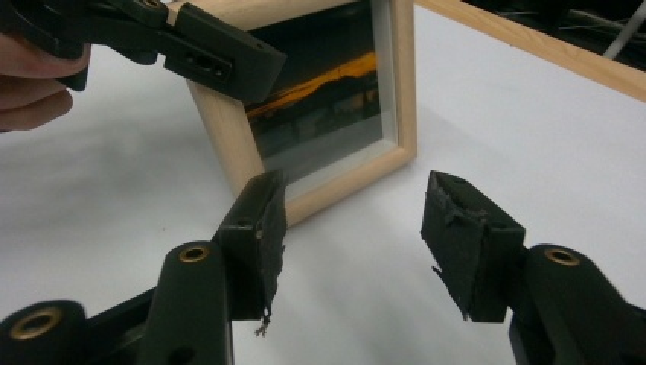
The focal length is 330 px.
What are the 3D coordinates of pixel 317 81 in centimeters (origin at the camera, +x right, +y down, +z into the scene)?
(-0.3, -5.2, 17.2)

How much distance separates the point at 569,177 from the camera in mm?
229

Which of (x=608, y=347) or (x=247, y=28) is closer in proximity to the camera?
(x=608, y=347)

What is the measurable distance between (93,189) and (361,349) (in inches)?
7.63

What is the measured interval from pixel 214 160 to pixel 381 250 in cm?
13.0

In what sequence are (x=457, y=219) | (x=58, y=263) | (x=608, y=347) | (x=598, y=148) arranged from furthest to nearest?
(x=598, y=148), (x=58, y=263), (x=457, y=219), (x=608, y=347)

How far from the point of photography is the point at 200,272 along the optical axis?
0.06 metres

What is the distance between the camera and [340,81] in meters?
0.18

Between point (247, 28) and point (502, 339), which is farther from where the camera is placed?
point (502, 339)

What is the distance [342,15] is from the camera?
0.530 ft

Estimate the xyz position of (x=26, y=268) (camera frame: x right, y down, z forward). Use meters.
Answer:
(-0.163, 0.048, 0.181)

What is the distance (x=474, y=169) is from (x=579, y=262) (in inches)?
7.16

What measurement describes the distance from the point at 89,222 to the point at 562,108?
36.2cm

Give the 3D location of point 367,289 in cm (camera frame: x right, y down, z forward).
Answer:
(2.4, 5.8, 17.8)

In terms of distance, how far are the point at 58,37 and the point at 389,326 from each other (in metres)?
0.17

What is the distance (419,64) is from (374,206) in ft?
0.56

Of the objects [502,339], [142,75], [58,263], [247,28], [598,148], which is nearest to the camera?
[247,28]

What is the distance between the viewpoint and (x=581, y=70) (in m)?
0.35

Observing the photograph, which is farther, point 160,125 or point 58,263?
point 160,125

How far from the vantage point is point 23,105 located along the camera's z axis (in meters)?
0.14

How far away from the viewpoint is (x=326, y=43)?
0.540 ft

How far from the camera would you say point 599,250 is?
0.20 m

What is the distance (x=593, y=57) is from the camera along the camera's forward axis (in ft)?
1.19
